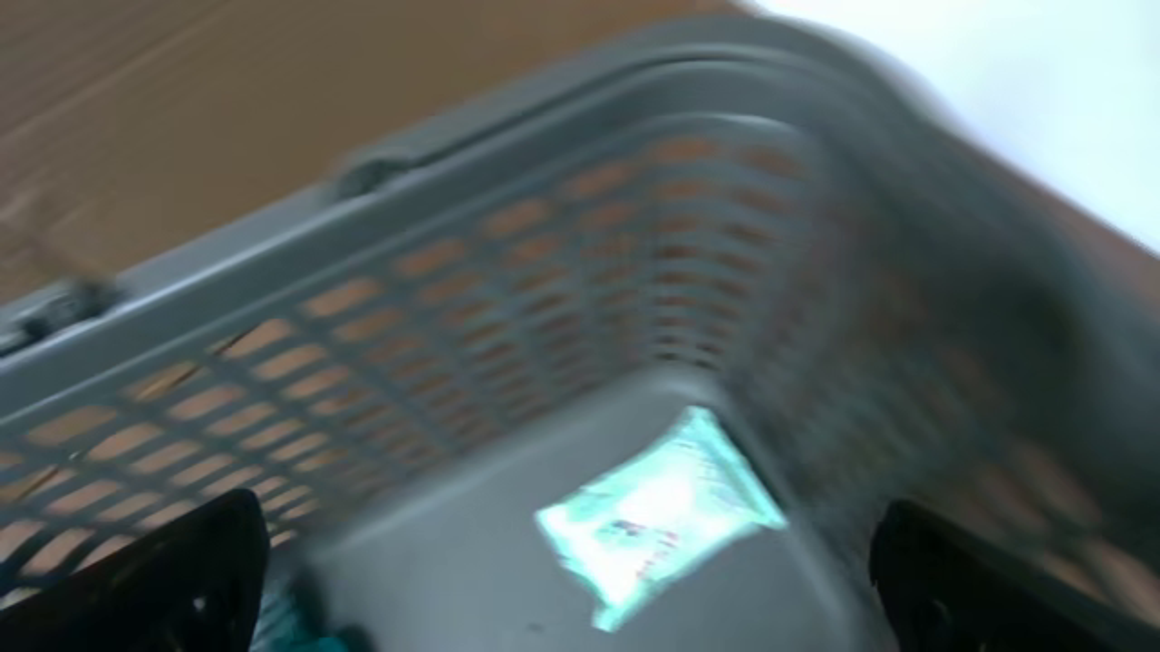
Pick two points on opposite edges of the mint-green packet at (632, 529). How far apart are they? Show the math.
Physical span ≈ 13.1 cm
Endpoints: (567, 570), (745, 461)
Span in the image = √((745 - 567)² + (570 - 461)²) = 209 px
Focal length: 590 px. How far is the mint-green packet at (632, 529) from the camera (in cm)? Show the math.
Distance = focal length × physical span / span in the image = 590 × 13.1 / 209 = 37.0 cm
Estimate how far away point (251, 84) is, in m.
0.535
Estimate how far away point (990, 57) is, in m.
0.439
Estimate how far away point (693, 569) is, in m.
0.354
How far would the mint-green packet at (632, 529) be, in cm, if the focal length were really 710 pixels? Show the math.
Distance = focal length × physical span / span in the image = 710 × 13.1 / 209 = 44.5 cm
